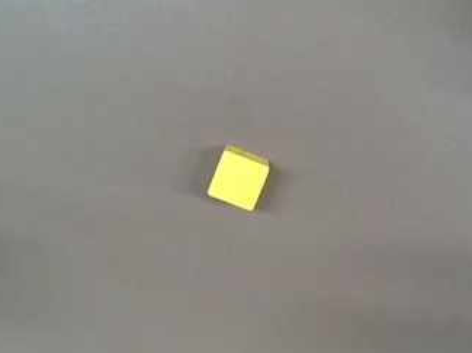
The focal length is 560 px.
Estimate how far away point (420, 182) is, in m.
0.621
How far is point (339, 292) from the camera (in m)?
0.649
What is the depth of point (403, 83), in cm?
59.7
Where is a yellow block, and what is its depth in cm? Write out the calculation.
Position in the image: (238, 179)
Edges: (230, 202), (249, 153)
Span in the image = sqrt((249 - 230)^2 + (202 - 153)^2) = 53 px
True span ≈ 5.3 cm
Distance from the camera = focal length * true span / span in the image = 560 * 5.3 / 53 = 56.0 cm
